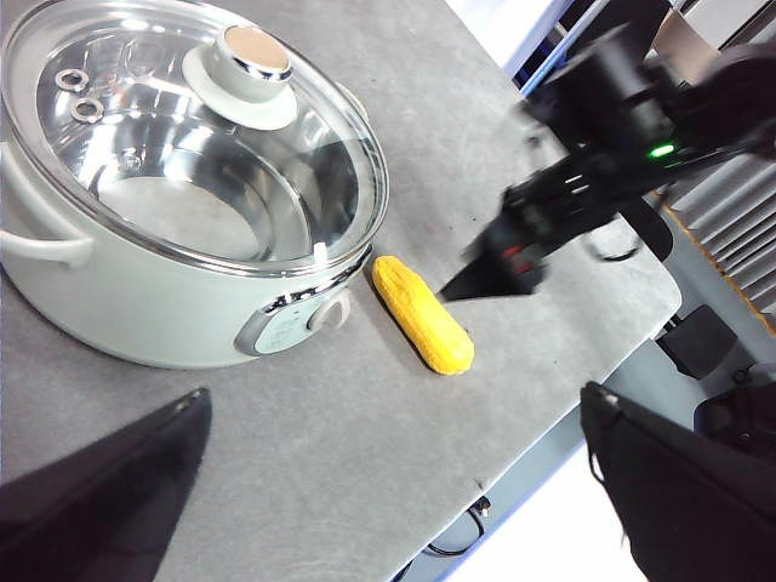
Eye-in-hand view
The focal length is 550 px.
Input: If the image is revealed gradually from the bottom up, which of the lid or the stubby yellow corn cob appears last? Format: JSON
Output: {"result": "the lid"}
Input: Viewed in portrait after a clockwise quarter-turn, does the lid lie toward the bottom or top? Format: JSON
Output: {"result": "top"}
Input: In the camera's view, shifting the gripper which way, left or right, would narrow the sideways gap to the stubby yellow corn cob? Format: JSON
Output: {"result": "right"}
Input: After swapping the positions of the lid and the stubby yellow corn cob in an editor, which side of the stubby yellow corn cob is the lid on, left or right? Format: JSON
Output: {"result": "right"}
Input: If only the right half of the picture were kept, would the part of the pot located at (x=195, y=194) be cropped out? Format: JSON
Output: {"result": "yes"}
